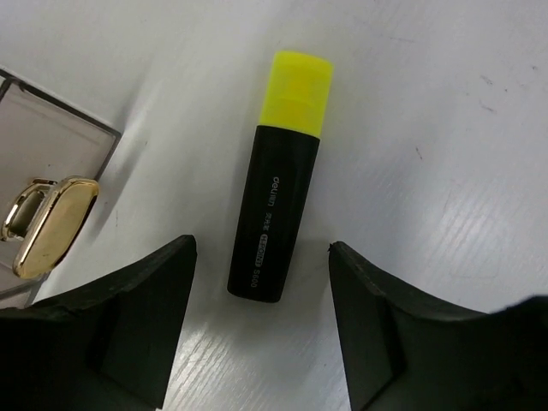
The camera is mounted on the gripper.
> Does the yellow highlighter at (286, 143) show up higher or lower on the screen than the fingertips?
higher
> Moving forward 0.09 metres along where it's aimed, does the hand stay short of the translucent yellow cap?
no
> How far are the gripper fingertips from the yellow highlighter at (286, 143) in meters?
about 0.046 metres
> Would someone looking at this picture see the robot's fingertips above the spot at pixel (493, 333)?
yes
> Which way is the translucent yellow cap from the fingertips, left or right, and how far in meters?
right 0.016 metres
